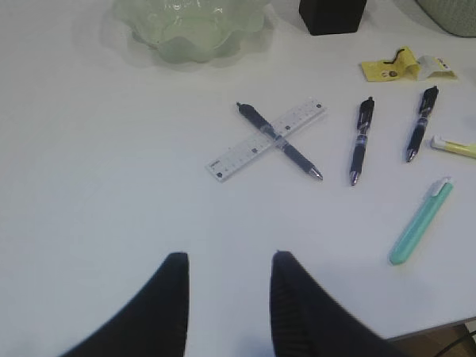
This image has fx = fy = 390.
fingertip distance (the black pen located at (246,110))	375 mm.
